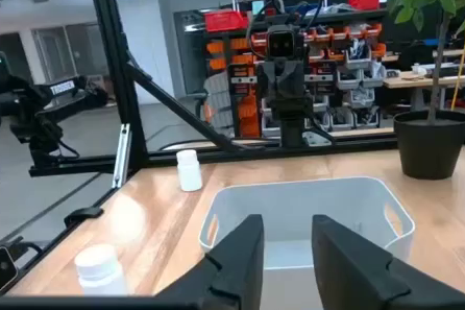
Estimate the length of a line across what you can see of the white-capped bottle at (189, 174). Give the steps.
Actual size: about 7.4 cm
Edges: (186, 151), (192, 190)
Apparent size = sqrt((192 - 186)^2 + (190 - 151)^2) = 39 px
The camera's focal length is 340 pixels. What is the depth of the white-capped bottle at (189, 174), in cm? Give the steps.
Distance = focal length * actual size / apparent size = 340 * 7.4 / 39 = 64.5 cm
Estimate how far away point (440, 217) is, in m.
0.456
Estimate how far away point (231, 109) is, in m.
2.759
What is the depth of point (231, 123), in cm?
282.2
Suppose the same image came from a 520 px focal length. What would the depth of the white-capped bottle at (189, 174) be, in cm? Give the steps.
Distance = focal length * actual size / apparent size = 520 * 7.4 / 39 = 98.7 cm
